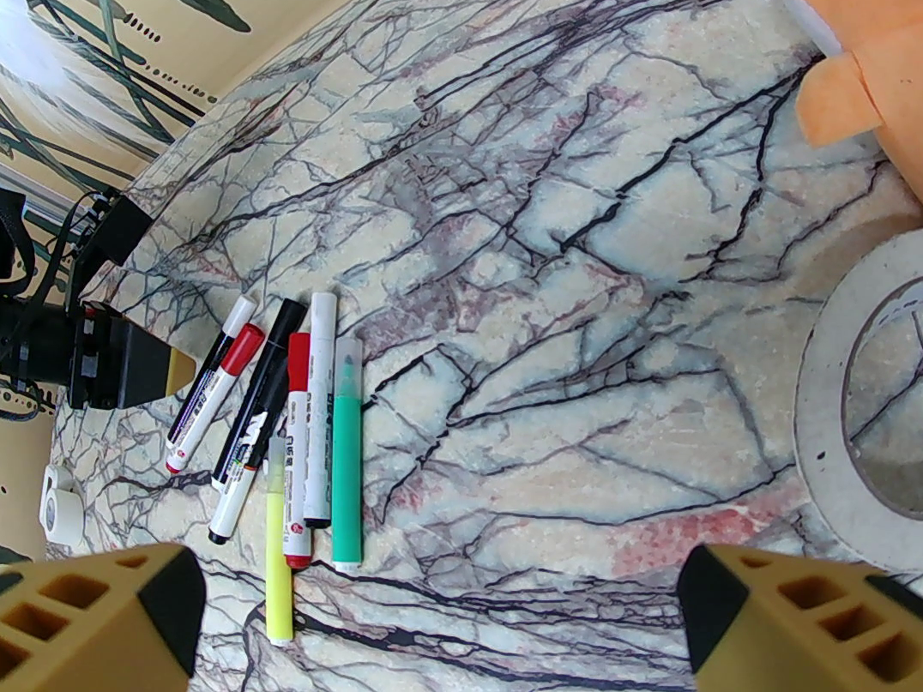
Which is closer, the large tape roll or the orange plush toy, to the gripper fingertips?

large tape roll

